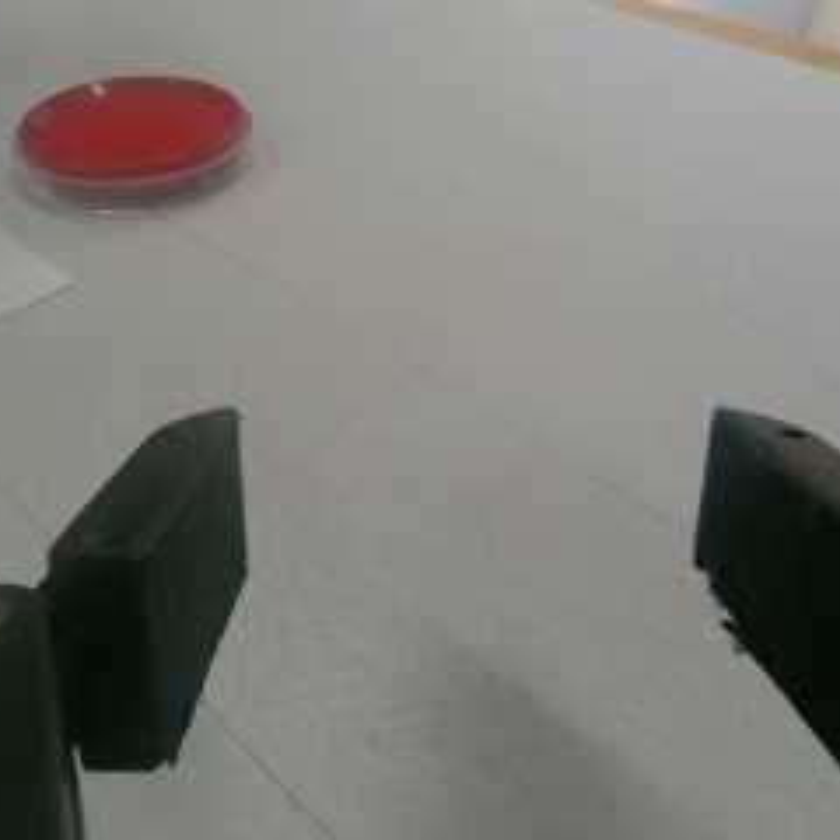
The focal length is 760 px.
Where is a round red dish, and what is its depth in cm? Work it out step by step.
Position in the image: (131, 141)
Edges: (19, 141), (243, 141)
Span in pixels = 243 - 19 = 224 px
Real span ≈ 7.3 cm
Depth = focal length * real span / span in pixels = 760 * 7.3 / 224 = 24.8 cm
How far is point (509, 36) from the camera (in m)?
0.37
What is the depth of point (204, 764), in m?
0.12
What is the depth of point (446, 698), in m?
0.13
